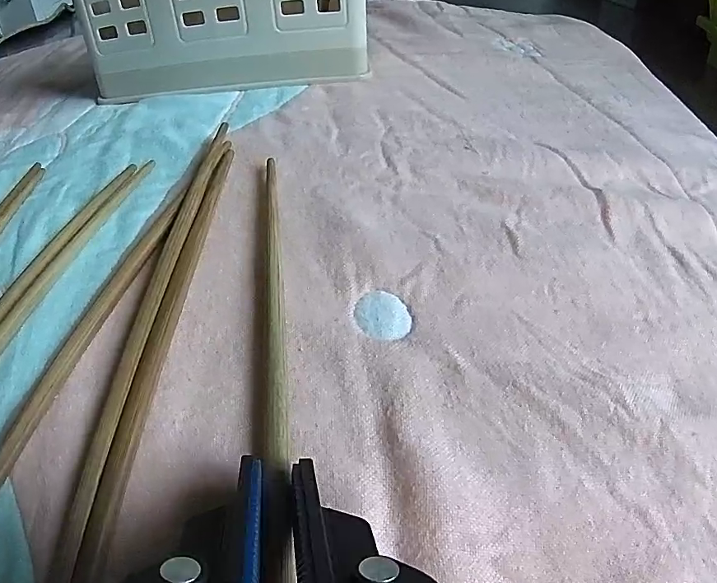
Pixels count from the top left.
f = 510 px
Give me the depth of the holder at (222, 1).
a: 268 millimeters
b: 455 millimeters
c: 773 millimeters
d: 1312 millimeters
a
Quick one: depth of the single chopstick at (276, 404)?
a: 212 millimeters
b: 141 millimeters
b
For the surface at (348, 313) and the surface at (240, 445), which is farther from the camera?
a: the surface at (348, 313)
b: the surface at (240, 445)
a
